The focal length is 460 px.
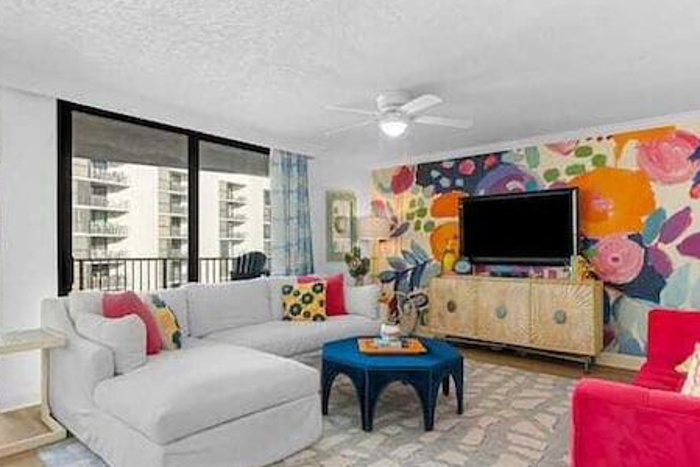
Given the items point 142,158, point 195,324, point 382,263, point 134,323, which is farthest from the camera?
point 382,263

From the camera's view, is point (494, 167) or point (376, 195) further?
point (376, 195)

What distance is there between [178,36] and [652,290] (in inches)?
168

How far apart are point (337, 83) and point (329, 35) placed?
0.74 meters

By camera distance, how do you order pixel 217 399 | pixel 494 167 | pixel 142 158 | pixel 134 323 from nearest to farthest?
pixel 217 399, pixel 134 323, pixel 142 158, pixel 494 167

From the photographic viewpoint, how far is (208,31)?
98.2 inches

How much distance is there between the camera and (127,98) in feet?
11.7

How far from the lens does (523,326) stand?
4.48 meters

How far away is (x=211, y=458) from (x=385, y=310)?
356cm

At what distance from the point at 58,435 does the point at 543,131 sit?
185 inches

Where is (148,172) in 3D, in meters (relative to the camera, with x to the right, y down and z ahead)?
(-1.88, -0.57, 4.30)

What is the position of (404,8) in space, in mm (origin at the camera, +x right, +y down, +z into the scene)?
(259, -1077, 2287)

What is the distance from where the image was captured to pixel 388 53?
279 centimetres

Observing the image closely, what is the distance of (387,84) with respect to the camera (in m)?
3.30

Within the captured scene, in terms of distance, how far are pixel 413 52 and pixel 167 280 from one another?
348 cm

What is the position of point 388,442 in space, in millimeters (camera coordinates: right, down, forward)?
(220, 1197, 2566)

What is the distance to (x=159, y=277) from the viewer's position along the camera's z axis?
510cm

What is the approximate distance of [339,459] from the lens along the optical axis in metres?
2.36

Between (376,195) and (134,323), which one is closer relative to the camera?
(134,323)

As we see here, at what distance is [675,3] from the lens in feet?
7.47

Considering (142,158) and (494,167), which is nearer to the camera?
(142,158)

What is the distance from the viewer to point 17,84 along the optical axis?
302 centimetres

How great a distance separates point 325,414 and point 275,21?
7.75 ft
